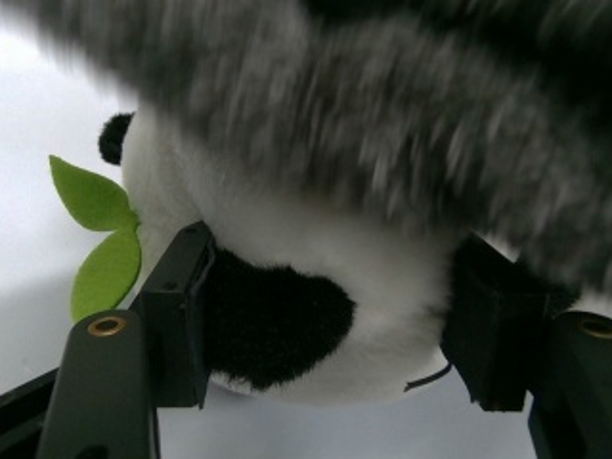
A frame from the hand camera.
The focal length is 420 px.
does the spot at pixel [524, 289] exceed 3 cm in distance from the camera yep
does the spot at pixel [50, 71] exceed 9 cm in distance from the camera yep
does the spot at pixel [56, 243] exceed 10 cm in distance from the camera yep
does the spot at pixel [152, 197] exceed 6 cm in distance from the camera yep
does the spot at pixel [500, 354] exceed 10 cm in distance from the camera nope
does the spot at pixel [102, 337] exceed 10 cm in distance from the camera nope
